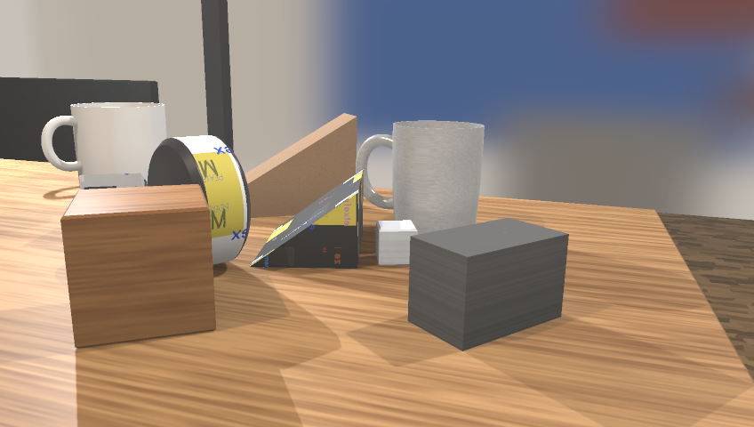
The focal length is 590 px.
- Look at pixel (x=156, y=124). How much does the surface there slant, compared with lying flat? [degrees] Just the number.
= 90
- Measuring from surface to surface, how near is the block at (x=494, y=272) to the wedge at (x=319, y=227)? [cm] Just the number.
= 8.5
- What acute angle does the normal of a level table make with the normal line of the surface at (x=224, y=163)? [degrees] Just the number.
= 47
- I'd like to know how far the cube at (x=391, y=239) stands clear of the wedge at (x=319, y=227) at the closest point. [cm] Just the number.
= 1.2
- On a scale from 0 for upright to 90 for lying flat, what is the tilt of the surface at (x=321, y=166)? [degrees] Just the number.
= 0
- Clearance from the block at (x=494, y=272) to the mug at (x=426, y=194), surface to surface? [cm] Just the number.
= 9.9
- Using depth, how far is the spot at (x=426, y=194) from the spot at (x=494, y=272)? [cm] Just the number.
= 16.4
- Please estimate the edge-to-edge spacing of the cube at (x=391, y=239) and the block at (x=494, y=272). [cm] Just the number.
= 6.8
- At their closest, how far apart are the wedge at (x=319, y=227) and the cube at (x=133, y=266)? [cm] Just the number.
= 4.4
